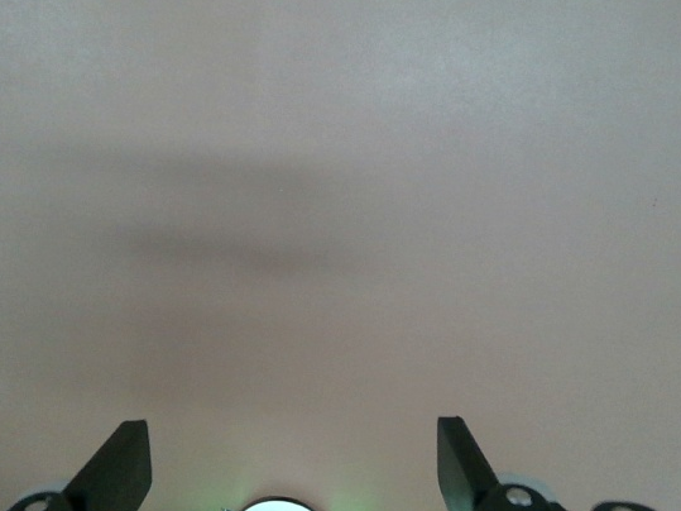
Give me the depth of the spot at (119, 328). (in inches) Reply in plain English.
It's 25.4 in away.
What's the distance to the spot at (369, 111) from the camera position (inches)? Reply in plain English.
21.6 in, roughly.
If I'm looking through this camera, how far away is the spot at (364, 110) (inches)? Reply in plain English.
The depth is 21.6 in.
I'm trying to figure out if the spot at (517, 111) or the spot at (560, 412) is closer to the camera. Which? Reply in plain English.
Should be the spot at (517, 111).
With the spot at (527, 493) as zero, what's the depth of the spot at (461, 139) (inches)? Reply in plain English.
17.7 in more distance.
